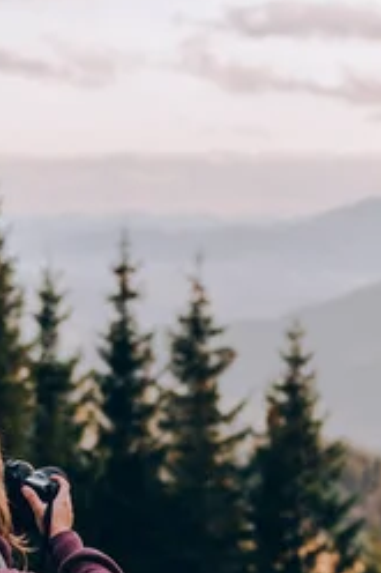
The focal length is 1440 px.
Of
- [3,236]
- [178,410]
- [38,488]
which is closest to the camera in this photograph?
[38,488]

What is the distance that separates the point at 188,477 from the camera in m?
31.0

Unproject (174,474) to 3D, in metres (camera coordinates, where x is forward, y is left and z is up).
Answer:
(31.06, 0.35, -4.07)

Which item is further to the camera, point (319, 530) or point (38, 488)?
point (319, 530)

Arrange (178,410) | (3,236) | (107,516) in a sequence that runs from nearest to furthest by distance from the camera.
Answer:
(107,516) < (178,410) < (3,236)

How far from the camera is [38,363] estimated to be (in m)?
36.7

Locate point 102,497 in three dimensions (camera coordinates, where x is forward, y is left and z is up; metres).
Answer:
(27.48, 1.68, -4.04)

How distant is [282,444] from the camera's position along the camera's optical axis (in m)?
31.6

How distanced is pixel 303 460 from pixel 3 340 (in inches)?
370

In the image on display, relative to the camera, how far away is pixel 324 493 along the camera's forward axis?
31288 mm

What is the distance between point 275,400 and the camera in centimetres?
3260

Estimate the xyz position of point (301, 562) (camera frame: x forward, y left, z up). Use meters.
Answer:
(29.68, -2.29, -5.69)

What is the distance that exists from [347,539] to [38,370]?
9.00m

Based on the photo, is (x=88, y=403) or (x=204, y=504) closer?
(x=204, y=504)

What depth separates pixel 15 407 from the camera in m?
33.0

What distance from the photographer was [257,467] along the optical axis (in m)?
32.1

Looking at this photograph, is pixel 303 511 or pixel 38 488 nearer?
pixel 38 488

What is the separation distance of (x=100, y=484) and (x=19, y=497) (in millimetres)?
23315

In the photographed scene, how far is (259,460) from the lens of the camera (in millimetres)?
31910

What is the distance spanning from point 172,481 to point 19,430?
10.9 feet

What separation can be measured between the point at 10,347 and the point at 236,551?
35.7ft

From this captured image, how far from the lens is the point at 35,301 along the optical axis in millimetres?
41458

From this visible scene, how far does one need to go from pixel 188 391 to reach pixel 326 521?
13.9 ft
